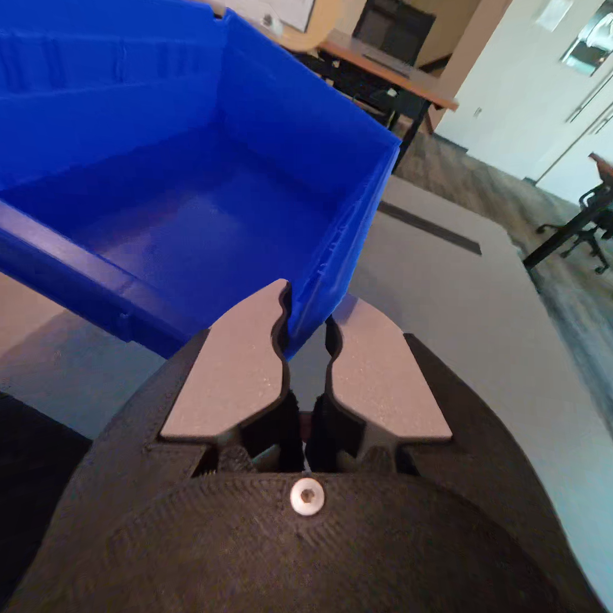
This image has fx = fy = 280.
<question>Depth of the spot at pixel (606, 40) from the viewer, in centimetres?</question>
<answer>297</answer>
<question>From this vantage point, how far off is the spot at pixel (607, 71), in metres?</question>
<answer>3.12</answer>
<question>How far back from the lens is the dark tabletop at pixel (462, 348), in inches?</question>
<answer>13</answer>
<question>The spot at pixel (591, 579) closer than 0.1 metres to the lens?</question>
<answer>No.</answer>
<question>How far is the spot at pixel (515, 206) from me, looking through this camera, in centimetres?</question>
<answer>314</answer>
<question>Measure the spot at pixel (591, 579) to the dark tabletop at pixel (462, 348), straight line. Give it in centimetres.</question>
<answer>19</answer>
